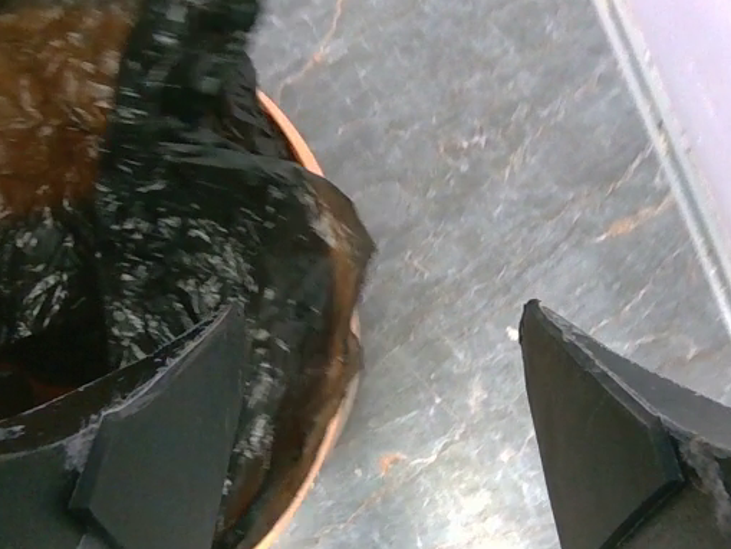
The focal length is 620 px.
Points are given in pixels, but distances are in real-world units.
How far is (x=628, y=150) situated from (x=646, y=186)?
0.031m

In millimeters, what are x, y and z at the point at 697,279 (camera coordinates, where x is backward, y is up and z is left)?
(-442, -4, -242)

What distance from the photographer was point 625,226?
453 mm

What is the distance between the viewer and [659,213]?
17.82 inches

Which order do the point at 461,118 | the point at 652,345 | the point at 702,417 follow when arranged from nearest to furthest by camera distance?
the point at 702,417 → the point at 652,345 → the point at 461,118

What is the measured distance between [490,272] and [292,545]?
0.233 m

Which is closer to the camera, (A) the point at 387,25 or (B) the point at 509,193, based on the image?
(B) the point at 509,193

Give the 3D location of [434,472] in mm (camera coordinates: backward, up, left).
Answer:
(-430, -135, -48)

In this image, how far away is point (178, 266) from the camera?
0.701ft

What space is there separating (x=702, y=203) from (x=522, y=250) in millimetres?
143

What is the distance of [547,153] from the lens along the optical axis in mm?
468

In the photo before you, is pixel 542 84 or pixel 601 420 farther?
pixel 542 84

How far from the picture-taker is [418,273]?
1.500 feet

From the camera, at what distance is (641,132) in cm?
46.6

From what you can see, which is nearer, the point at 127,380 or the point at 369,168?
the point at 127,380

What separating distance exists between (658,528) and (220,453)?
0.266 ft

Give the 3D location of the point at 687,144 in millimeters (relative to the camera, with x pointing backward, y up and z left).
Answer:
(-464, 100, -249)

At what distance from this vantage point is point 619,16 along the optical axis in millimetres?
487

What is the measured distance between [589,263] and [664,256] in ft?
0.181

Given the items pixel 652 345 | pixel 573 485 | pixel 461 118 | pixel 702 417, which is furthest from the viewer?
pixel 461 118

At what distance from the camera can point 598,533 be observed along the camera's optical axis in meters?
0.093

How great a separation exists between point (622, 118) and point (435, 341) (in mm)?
226

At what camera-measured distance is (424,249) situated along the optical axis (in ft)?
1.511
